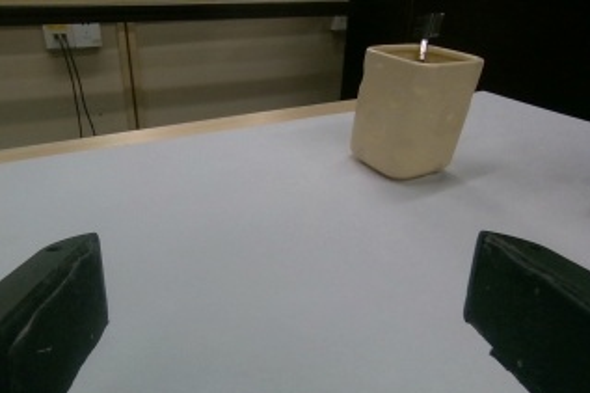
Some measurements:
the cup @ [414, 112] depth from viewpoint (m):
0.35
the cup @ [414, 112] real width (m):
0.10
